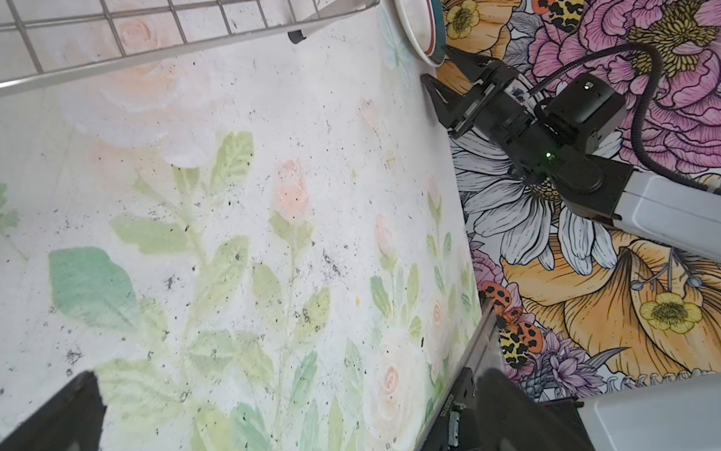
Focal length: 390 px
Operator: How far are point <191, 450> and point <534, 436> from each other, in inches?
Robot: About 7.6 inches, straight-line.
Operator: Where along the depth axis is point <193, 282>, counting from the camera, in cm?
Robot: About 21.9 centimeters.
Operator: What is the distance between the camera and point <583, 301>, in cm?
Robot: Estimated at 75.3 centimeters.
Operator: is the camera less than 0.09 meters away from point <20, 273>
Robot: Nope
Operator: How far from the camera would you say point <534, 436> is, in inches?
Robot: Point <534, 436> sits about 3.6 inches away.
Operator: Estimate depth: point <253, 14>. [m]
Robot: That's 0.278 meters.
